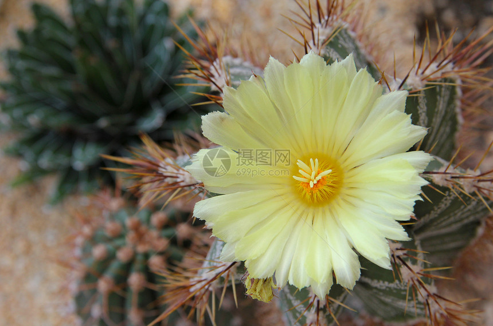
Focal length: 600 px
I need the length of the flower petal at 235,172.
3.4 cm
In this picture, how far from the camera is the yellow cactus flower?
19.8 cm
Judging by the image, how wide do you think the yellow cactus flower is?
7.4 cm
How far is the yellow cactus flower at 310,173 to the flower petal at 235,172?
2.6 cm
